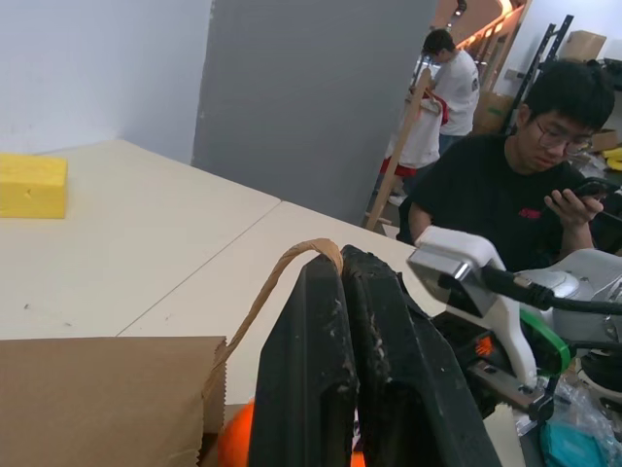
The person at (525, 185) has a depth from the camera of 948 mm.
The picture puts the spot at pixel (383, 345) at a depth of 61 mm.
Out of the spot at pixel (401, 345) and the spot at pixel (41, 189), the one further from the camera is the spot at pixel (41, 189).
The distance between the lens and the spot at pixel (37, 306) is 348 mm.
The real-world distance between the spot at pixel (401, 345) and the person at (525, 185) is approximately 1035 mm.
distance from the spot at pixel (551, 278) to the spot at pixel (383, 345) is roughly 243 mm
The depth of the spot at pixel (273, 351) is 67 mm.
